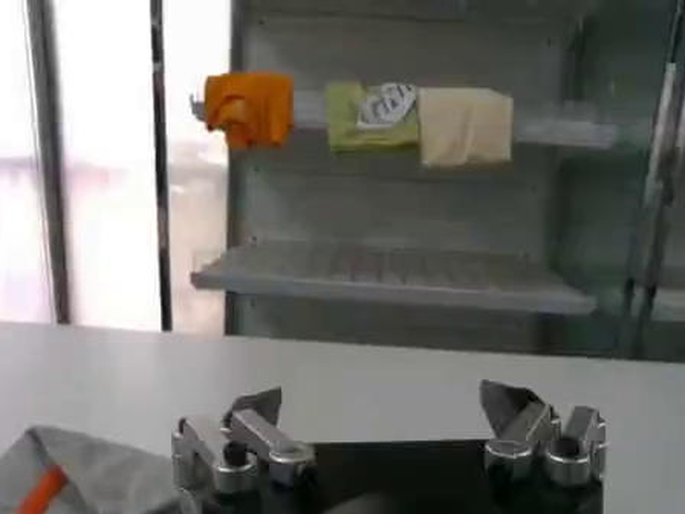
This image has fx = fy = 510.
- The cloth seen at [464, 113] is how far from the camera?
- 104.1 centimeters
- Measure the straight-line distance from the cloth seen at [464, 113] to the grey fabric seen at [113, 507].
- 96.0 centimeters
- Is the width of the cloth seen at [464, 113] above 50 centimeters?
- no
